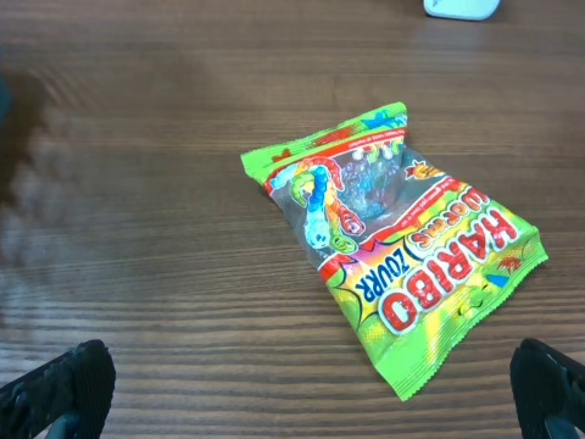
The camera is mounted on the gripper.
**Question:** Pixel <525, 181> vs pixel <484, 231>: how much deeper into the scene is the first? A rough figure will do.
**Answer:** 70mm.

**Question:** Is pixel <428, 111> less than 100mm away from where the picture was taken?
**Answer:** No.

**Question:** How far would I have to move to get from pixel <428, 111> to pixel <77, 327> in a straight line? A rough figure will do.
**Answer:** 320mm.

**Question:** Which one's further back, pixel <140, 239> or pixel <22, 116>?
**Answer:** Pixel <22, 116>.

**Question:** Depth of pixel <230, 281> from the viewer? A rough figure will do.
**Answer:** 252mm.

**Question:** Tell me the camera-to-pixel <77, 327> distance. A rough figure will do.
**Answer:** 232mm.

